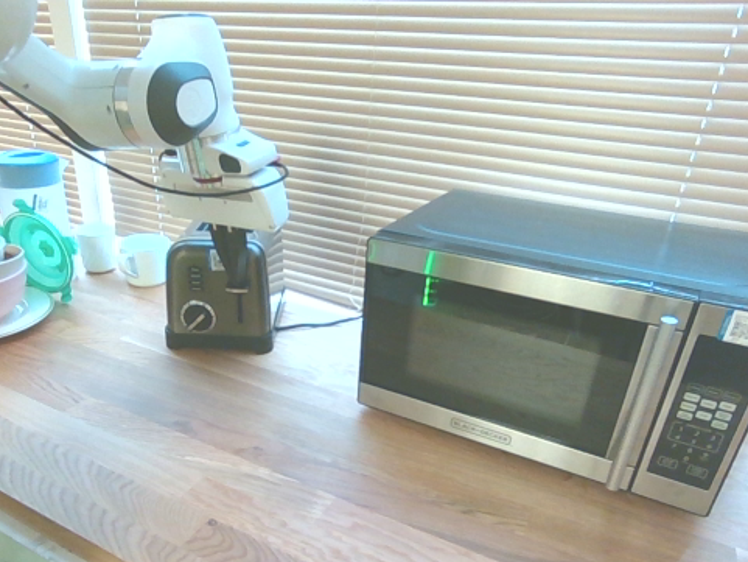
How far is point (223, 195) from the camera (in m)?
0.810
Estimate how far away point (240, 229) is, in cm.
83.9
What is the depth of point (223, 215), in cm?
82.7
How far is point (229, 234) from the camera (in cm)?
85.1
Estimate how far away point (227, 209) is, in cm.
81.5
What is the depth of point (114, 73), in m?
0.658
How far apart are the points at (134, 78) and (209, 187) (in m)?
0.192
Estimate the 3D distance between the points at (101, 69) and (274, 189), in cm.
23.1
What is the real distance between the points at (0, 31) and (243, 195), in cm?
35.1
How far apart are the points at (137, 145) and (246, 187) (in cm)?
14.2
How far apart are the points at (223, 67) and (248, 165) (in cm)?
11.3
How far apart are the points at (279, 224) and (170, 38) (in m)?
0.239
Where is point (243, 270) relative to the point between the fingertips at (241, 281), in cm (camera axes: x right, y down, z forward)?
0.4, -1.3, -2.1
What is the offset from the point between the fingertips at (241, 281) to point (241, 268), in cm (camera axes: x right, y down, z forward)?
0.3, -1.4, -2.6
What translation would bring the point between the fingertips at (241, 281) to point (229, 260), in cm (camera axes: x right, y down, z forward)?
-1.5, -2.5, -2.7
